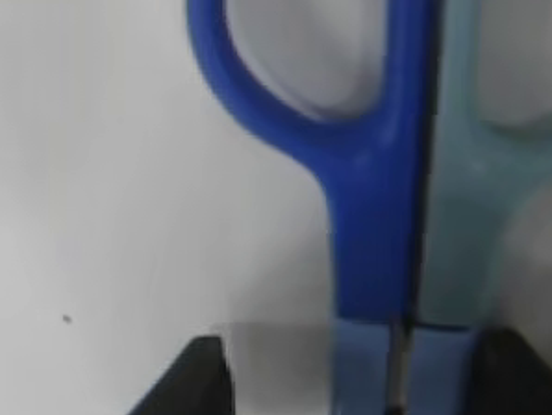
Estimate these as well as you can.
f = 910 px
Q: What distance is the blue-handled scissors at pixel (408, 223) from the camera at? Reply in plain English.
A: It's 105 millimetres away.
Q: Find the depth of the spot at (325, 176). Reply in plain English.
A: The spot at (325, 176) sits about 105 millimetres away.
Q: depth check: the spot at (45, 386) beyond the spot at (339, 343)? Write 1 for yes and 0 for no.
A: 1
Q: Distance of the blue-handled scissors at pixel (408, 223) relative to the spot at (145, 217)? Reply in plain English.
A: I'd say 36 millimetres.
